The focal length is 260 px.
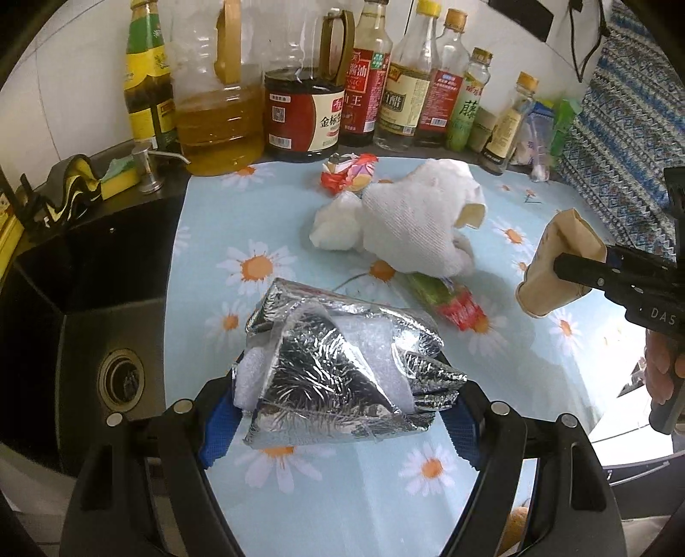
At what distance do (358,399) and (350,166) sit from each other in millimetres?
234

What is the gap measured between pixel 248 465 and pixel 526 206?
48.1 centimetres

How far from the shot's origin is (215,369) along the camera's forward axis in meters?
0.160

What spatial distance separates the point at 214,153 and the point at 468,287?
31.2 cm

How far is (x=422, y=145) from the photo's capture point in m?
0.382

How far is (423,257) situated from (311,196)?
0.157 m

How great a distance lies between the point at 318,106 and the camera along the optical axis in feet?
0.809

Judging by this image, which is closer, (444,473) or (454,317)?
(444,473)

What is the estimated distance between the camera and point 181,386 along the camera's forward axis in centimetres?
14.7

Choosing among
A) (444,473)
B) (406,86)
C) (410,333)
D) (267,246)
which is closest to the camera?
(410,333)

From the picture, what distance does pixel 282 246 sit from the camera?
227mm

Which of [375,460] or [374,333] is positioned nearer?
[374,333]

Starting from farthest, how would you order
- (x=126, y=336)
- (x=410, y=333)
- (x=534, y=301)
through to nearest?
(x=126, y=336) → (x=534, y=301) → (x=410, y=333)

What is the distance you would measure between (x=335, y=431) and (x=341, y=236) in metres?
0.163

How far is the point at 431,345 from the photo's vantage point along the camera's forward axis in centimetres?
8.8

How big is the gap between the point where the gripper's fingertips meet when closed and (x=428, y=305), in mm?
109

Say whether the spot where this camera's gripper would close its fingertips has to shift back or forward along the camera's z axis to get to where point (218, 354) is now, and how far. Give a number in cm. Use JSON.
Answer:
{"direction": "forward", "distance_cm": 3.6}

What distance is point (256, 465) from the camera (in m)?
0.130

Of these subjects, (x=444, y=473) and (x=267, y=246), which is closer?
(x=444, y=473)

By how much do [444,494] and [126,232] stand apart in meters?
0.435

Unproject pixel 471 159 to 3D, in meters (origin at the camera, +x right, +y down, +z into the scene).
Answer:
(0.228, -0.228, 0.396)

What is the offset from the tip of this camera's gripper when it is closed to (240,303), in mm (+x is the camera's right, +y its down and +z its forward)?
(-78, -22, 61)

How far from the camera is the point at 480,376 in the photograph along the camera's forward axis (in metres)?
0.181

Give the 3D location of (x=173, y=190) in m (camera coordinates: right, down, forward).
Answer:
(-0.207, -0.117, 0.258)

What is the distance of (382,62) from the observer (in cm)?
24.2

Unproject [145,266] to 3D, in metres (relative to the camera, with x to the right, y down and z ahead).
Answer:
(-0.295, -0.029, 0.311)

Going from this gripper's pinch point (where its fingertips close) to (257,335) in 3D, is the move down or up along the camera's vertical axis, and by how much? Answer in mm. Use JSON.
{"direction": "up", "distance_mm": 19}
